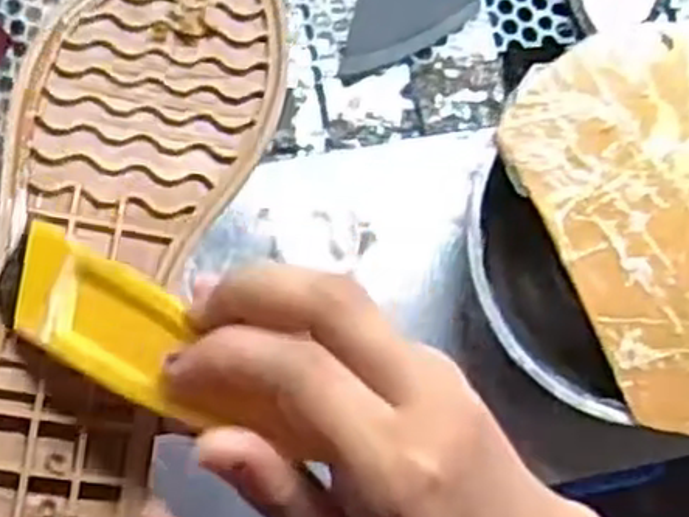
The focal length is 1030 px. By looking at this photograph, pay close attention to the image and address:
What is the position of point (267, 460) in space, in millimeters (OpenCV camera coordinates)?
(-20, 53, 272)

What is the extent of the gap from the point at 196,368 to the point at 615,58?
1.400ft

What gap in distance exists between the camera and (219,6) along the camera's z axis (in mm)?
394

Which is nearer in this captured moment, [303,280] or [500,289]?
[303,280]

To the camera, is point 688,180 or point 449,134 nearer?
point 688,180

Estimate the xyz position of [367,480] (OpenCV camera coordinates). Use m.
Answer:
(0.006, 0.057, 0.265)

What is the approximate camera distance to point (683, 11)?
0.747m

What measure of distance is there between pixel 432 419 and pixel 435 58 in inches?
19.13

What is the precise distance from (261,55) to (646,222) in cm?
31.3

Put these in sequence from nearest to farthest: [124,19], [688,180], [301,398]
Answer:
[301,398]
[124,19]
[688,180]

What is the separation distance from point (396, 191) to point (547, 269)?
115 millimetres

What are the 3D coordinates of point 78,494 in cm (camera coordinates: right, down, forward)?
(-8.1, 7.2, 31.5)

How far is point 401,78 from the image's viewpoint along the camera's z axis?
719mm

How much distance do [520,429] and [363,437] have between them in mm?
402

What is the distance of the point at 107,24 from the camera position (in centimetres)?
38.4

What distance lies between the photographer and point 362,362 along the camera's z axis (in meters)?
0.272

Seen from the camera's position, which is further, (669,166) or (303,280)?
(669,166)

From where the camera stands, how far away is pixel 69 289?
1.046 feet

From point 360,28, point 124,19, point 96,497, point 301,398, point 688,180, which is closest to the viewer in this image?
point 301,398

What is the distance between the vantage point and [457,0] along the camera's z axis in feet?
2.365

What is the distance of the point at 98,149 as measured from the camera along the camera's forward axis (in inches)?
14.18

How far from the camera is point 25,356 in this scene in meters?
0.323

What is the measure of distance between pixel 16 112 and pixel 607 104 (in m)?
0.385
